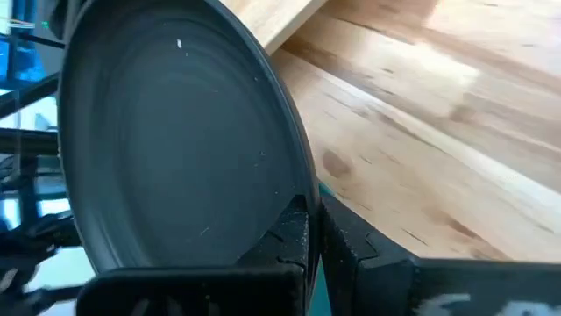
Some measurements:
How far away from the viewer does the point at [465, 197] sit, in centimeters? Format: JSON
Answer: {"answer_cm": 18.1}
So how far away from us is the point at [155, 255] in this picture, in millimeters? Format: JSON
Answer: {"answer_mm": 169}
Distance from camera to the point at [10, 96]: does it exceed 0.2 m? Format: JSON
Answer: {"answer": true}
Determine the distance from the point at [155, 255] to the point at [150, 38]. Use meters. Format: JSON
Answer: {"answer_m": 0.122}
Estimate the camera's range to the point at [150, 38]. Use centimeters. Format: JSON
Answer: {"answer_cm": 14.0}
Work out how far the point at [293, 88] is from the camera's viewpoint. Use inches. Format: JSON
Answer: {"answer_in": 11.1}
